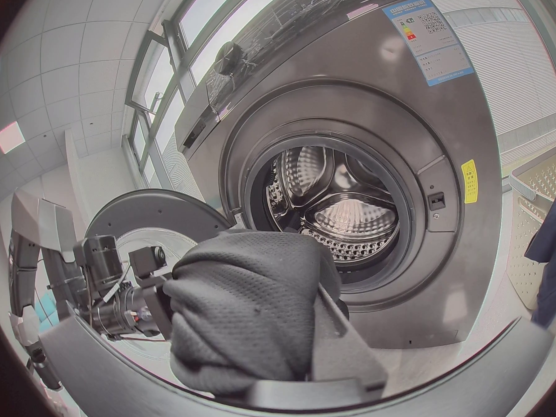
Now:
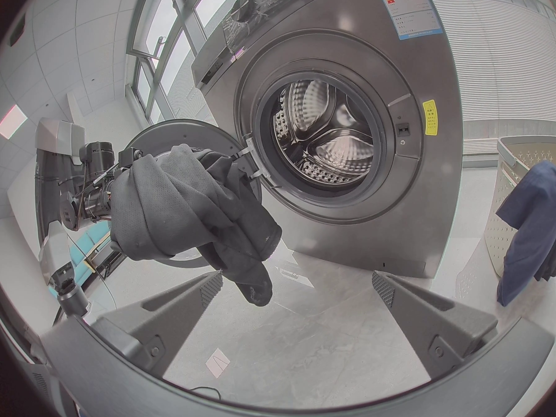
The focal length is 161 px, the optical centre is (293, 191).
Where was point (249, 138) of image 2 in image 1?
[238, 213]
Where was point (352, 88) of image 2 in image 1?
[369, 154]
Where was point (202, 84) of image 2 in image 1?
[184, 147]
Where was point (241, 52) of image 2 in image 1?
[226, 111]
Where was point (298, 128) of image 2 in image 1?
[294, 194]
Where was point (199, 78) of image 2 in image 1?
[181, 141]
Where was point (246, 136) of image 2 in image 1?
[235, 211]
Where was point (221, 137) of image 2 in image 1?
[204, 214]
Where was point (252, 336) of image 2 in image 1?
out of view
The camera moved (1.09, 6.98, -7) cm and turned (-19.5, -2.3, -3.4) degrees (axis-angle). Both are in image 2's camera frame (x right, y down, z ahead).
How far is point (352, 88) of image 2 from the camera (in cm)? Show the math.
Same point in image 1: (369, 154)
Lens distortion: too large to triangulate
Estimated depth ≈ 23.1 cm
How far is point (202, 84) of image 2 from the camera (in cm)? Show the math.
Same point in image 1: (184, 147)
Lens distortion: too large to triangulate
Estimated depth ≈ 38.8 cm
